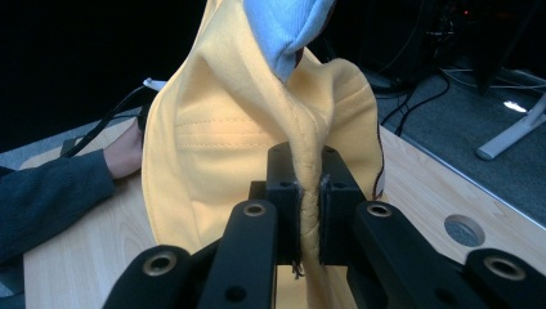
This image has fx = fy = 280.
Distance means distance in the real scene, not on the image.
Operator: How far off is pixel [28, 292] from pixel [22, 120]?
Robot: 1151 millimetres
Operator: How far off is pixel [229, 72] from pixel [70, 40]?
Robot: 1312 millimetres
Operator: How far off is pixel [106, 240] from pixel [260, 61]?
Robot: 411 millimetres
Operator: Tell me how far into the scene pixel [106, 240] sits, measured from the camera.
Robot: 395 millimetres
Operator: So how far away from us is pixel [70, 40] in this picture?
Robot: 1083 millimetres
